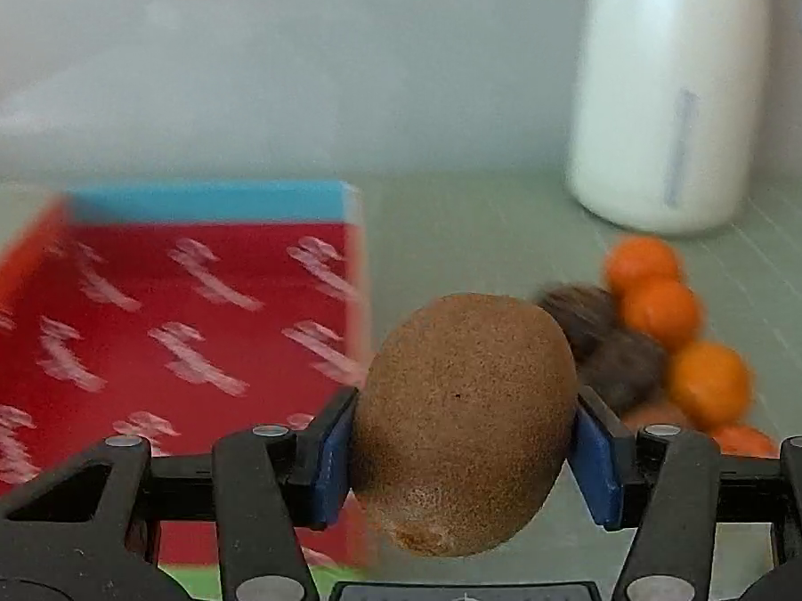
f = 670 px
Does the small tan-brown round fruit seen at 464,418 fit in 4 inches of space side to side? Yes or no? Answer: yes
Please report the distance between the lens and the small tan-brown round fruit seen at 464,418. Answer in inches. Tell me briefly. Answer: Approximately 4.5 inches.
